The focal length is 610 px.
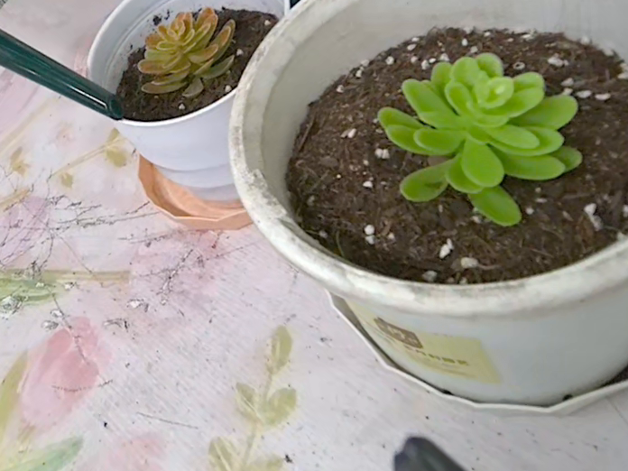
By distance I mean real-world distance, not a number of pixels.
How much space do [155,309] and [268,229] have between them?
0.641 ft

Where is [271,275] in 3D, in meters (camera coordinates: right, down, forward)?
(-0.029, 0.022, 0.402)

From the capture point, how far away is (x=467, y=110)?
25.5cm

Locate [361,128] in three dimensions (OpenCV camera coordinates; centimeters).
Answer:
(1.9, -4.6, 29.4)

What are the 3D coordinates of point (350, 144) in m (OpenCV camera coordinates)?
(0.014, -0.039, 0.292)

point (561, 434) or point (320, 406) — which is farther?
point (320, 406)

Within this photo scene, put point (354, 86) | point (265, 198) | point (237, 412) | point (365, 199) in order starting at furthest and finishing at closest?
point (237, 412), point (354, 86), point (365, 199), point (265, 198)

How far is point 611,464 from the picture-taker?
0.325 metres

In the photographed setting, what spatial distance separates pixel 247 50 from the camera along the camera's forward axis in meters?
0.369

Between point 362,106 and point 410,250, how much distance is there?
7.0 centimetres

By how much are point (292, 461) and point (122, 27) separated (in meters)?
0.260

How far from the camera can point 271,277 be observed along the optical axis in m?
0.402

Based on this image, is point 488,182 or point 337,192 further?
point 337,192

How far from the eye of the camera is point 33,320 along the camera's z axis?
0.430 metres

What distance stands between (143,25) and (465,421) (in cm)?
27.6

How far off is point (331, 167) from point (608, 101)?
0.101 metres

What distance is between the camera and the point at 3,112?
1.854ft

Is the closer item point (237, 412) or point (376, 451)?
point (376, 451)

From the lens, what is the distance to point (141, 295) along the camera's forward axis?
1.370ft

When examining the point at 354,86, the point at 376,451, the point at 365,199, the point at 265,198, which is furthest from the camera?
the point at 376,451

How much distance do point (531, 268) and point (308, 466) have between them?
0.156 metres

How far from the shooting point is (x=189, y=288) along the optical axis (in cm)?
41.1

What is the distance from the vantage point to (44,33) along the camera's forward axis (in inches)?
24.13
